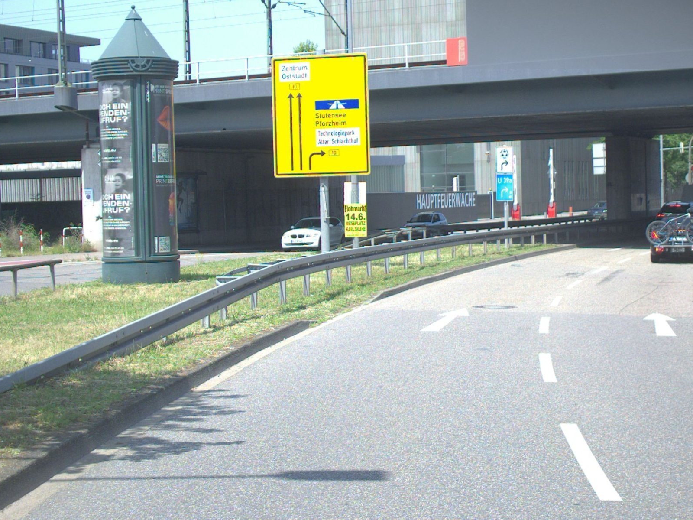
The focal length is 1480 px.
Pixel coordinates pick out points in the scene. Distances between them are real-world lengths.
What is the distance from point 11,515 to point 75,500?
417 millimetres

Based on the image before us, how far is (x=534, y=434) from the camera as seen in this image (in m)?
10.6

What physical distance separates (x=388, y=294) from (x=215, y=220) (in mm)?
47070

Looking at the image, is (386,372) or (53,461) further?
(386,372)

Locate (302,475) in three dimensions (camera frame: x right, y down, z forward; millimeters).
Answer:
(-265, 1278, 8888)

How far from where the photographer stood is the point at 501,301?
87.1ft

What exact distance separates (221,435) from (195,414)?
1.01 m

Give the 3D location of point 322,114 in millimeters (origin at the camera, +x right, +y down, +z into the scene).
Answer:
(-616, -3631, 37358)

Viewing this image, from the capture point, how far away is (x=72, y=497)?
8116 millimetres

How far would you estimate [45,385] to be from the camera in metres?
12.1

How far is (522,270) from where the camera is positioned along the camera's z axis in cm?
3779

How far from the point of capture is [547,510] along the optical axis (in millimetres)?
7873

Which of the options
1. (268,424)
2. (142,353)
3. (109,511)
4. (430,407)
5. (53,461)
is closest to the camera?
(109,511)

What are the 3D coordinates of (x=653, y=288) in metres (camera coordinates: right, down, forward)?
(6.44, 0.60, 31.12)

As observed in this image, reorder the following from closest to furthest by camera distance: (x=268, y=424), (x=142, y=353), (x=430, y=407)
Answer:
(x=268, y=424) < (x=430, y=407) < (x=142, y=353)

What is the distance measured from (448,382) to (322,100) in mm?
24008

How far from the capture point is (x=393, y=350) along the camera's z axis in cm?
1723

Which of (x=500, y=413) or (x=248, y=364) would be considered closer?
(x=500, y=413)

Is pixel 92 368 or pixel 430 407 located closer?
pixel 430 407

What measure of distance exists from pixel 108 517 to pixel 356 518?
4.17 ft

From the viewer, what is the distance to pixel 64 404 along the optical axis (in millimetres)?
10710

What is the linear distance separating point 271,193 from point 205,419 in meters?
68.5

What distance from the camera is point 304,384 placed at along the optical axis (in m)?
13.8
